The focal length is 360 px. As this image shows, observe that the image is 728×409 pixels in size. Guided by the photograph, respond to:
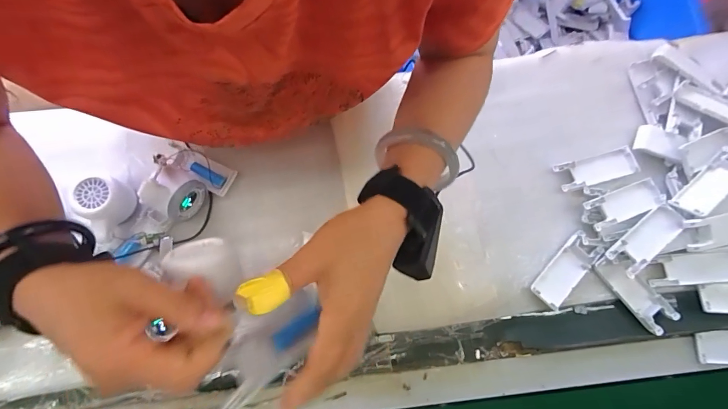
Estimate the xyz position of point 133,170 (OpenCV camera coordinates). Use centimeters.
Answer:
(-31.6, -4.7, 49.3)

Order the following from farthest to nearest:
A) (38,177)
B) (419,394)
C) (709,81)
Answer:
(709,81), (419,394), (38,177)

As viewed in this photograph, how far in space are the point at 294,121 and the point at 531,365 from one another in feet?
1.313

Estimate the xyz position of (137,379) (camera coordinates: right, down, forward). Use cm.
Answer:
(-12.2, 9.5, 19.4)

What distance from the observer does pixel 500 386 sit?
1.427 feet

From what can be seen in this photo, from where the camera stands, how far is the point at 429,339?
0.447 meters

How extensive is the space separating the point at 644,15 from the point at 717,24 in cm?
15.3

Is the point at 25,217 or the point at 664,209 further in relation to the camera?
the point at 664,209

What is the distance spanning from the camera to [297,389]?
0.239 metres

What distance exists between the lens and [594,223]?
462 millimetres

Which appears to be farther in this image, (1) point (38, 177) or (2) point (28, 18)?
(1) point (38, 177)

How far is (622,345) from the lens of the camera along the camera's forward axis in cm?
43.5

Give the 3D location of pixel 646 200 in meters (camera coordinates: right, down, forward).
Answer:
(0.365, -0.005, 0.462)

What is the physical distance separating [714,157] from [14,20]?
683 millimetres

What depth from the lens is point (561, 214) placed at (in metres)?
0.471

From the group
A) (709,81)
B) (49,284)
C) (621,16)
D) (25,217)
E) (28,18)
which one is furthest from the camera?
(621,16)

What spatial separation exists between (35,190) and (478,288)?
44.7 cm

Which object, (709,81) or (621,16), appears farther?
(621,16)

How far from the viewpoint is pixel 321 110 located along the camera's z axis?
12.43 inches

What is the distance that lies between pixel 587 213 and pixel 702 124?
7.46 inches

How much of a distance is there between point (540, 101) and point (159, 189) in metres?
0.520

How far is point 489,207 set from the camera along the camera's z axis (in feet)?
1.541

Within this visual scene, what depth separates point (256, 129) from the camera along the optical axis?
32.6cm
